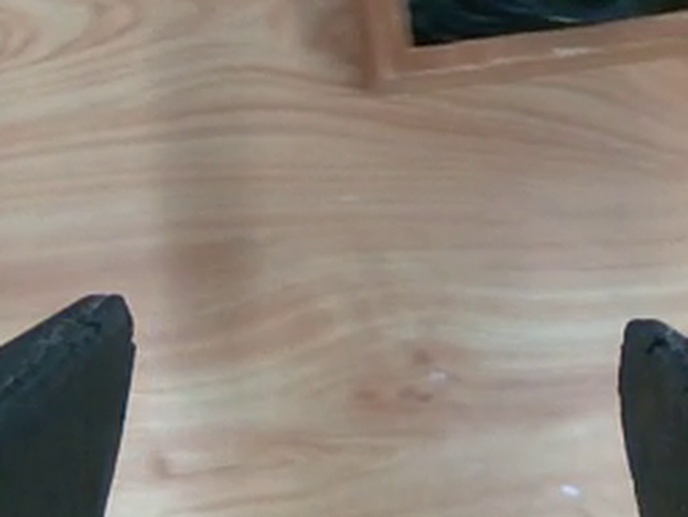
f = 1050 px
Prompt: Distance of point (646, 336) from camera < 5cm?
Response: No.

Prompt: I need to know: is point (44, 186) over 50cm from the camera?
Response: No.

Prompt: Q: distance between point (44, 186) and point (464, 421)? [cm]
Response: ~13.4cm.

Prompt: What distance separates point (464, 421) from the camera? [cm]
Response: ~30.0cm.

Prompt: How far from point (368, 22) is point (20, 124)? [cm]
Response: ~10.3cm.

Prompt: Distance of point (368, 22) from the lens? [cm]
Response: ~24.9cm.

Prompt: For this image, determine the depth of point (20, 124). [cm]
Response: ~28.6cm.

